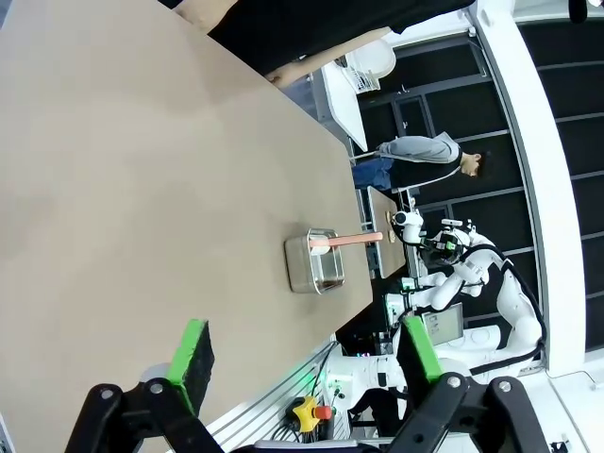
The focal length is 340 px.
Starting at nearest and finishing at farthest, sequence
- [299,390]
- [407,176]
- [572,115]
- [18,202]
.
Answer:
[18,202]
[299,390]
[407,176]
[572,115]

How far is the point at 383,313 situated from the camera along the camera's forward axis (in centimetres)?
202.9

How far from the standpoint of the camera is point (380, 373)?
99.5 cm

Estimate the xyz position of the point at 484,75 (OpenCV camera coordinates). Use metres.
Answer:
(2.646, -2.252, 4.081)

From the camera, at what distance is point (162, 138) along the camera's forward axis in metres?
0.398

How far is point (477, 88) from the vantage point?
4173 mm

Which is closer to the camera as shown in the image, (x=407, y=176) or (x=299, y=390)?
(x=299, y=390)

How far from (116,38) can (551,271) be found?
4665 millimetres

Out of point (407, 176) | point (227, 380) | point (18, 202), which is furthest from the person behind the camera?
point (407, 176)

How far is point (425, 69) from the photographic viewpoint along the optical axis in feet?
14.844

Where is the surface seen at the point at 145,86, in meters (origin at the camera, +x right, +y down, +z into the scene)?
(-0.196, -0.184, 0.378)

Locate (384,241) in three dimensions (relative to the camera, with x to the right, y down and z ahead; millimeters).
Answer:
(550, 61, 2201)

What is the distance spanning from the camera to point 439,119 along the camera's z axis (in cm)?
448.3

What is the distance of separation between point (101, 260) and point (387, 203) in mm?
2395

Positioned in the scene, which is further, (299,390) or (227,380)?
(299,390)

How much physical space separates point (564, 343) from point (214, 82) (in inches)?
190.02

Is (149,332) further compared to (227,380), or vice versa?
(227,380)

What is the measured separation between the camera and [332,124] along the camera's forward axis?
133.6 cm

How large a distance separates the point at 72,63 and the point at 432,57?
5.337 m

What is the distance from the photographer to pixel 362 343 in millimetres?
2095

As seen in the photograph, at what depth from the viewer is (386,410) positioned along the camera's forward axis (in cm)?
200.8

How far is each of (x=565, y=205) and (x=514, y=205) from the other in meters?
0.752

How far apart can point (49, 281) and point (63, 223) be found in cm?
5.5
